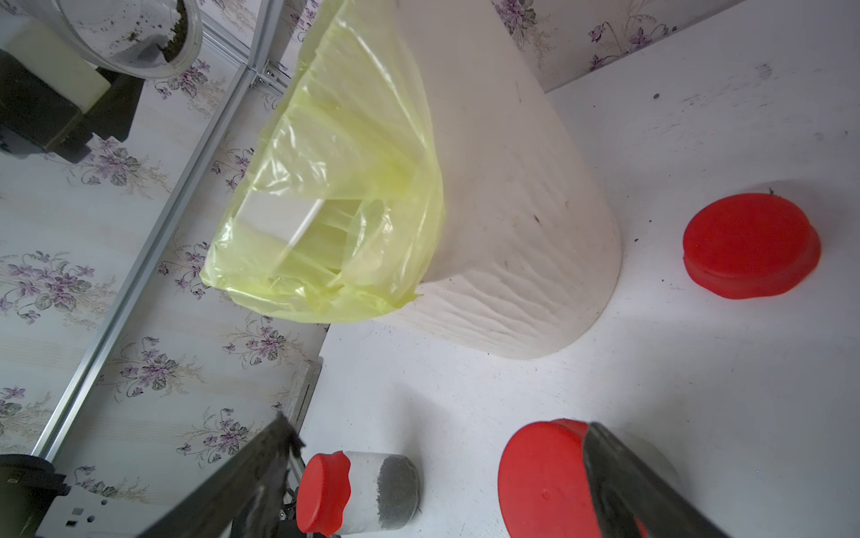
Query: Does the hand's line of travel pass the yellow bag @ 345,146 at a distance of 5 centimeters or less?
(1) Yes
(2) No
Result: 2
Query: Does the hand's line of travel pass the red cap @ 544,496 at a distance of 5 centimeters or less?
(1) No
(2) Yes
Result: 1
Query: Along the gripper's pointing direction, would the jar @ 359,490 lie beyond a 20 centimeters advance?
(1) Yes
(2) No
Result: 2
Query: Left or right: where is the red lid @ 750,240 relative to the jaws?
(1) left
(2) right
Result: 2
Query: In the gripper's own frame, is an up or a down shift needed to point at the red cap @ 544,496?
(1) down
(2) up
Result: 1
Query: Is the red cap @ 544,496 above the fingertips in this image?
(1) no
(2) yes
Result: 1
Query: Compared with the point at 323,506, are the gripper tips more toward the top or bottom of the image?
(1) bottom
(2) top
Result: 2
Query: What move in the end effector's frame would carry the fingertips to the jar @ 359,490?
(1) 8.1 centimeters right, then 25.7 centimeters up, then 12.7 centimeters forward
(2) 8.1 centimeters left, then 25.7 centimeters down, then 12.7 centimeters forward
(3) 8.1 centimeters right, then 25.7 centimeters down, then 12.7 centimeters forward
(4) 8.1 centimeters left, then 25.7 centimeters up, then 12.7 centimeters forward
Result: 2
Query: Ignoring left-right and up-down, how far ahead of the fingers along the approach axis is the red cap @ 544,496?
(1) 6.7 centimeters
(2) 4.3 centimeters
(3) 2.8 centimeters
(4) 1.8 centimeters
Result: 3
